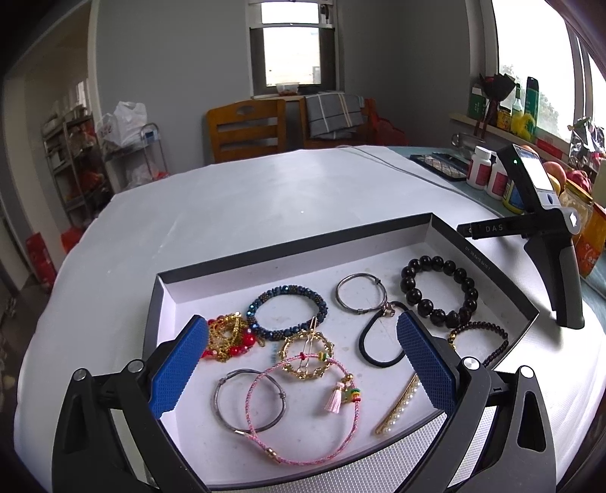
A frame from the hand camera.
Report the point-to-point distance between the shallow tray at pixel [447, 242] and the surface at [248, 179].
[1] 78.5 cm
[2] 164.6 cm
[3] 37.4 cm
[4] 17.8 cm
[3] 37.4 cm
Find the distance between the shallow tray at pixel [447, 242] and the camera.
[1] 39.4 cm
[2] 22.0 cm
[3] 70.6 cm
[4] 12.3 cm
[2] 22.0 cm
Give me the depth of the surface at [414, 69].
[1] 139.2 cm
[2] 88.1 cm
[2] 88.1 cm
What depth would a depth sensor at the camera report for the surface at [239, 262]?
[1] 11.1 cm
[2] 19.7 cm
[2] 19.7 cm
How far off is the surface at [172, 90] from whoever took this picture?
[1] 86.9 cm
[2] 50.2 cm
[1] 86.9 cm
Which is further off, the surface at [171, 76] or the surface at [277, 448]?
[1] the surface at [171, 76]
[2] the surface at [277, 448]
[1] the surface at [171, 76]
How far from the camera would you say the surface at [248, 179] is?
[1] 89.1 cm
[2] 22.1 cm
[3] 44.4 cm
[3] 44.4 cm
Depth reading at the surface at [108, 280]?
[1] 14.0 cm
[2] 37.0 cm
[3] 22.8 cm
[3] 22.8 cm
